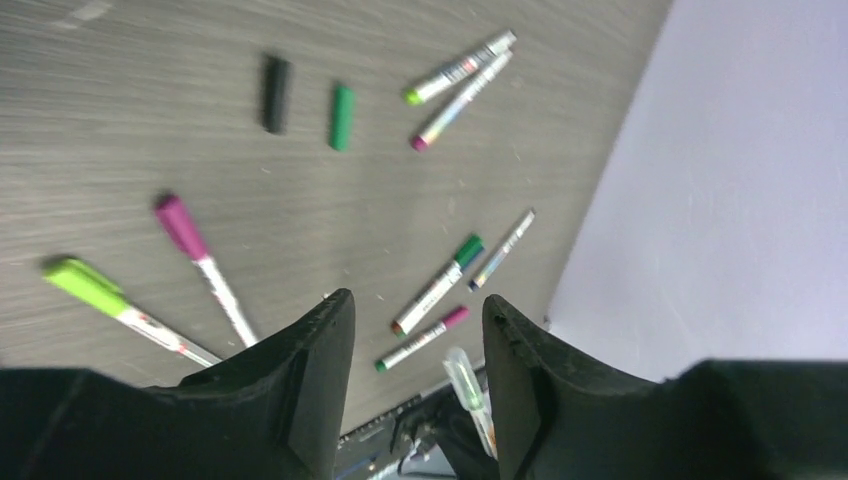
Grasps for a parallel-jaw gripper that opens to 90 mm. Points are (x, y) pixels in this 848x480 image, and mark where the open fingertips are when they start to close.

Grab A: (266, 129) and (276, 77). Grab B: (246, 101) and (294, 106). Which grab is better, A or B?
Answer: B

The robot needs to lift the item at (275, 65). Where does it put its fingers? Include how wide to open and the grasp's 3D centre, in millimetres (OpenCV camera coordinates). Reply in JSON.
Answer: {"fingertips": [[245, 92], [297, 98]], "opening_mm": 33, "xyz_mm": [-88, -86, 251]}

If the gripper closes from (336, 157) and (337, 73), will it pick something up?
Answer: Yes

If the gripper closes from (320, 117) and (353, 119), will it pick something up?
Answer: Yes

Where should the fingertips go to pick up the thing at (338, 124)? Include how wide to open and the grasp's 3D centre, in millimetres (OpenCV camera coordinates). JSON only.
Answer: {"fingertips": [[317, 117], [356, 117]], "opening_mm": 32, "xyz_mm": [-58, -84, 290]}

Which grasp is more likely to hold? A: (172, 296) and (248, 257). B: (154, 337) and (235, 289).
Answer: A

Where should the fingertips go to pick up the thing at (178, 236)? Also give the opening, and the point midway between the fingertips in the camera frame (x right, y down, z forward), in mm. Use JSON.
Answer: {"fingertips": [[186, 288], [232, 262]], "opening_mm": 31, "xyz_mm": [-136, 21, 273]}

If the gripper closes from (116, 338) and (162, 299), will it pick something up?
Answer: Yes

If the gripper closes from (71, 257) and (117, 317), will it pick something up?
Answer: No

